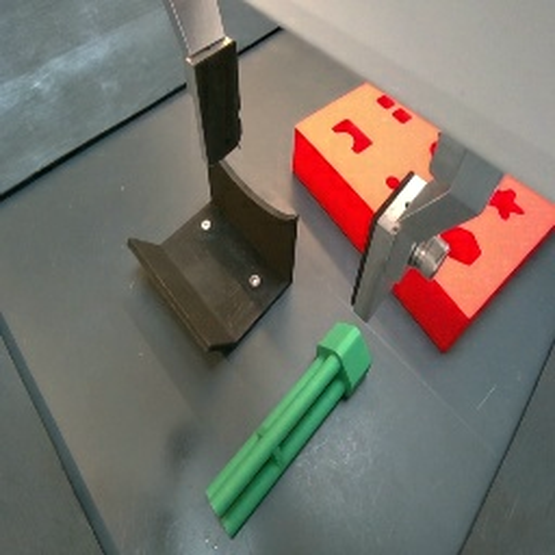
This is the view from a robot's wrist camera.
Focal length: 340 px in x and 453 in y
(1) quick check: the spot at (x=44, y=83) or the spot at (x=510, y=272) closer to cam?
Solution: The spot at (x=510, y=272)
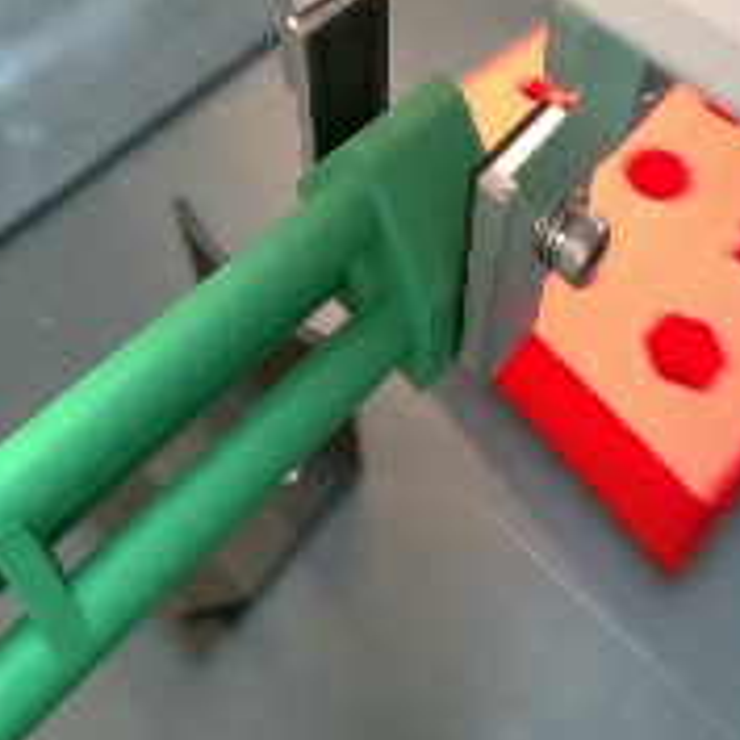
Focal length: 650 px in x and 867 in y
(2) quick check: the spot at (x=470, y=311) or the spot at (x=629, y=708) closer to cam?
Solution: The spot at (x=470, y=311)
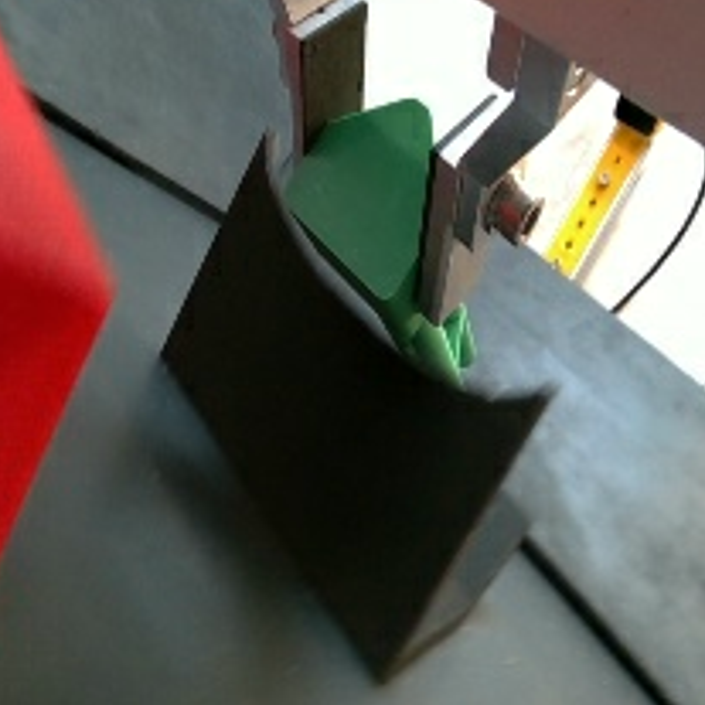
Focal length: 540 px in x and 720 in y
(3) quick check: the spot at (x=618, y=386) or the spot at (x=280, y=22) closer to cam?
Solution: The spot at (x=280, y=22)
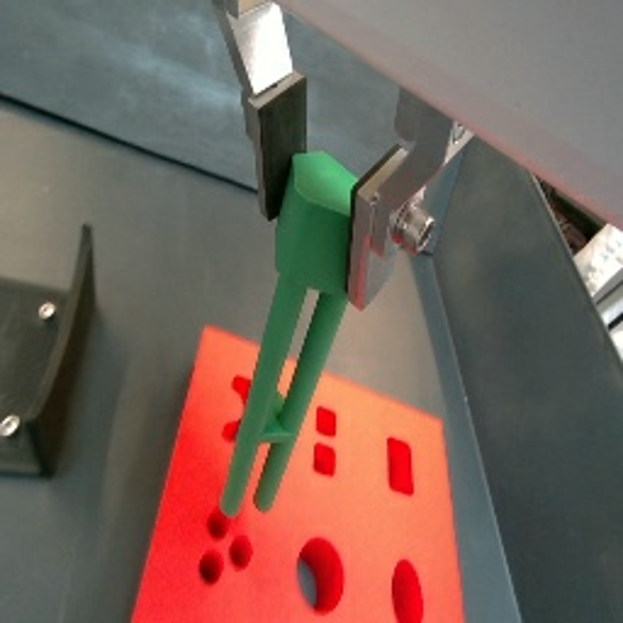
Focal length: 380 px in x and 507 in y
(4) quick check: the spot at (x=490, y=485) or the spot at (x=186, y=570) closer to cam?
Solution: The spot at (x=186, y=570)
